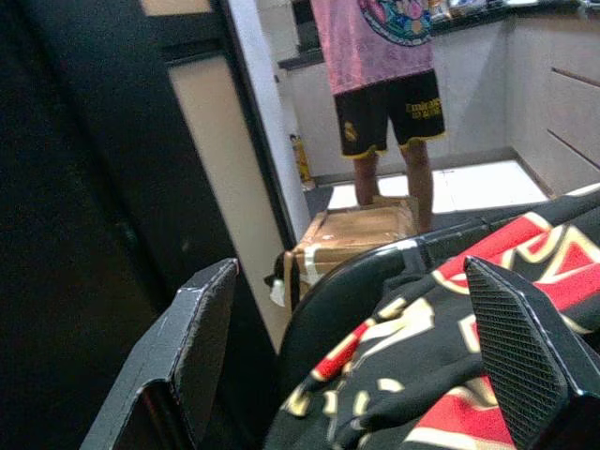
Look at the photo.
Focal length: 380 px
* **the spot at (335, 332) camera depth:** 0.365 metres
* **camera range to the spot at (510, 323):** 0.086 metres
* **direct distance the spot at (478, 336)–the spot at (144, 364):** 0.083 metres
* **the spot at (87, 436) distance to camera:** 0.062 metres
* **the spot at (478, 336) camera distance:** 0.104 metres
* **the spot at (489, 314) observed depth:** 0.097 metres
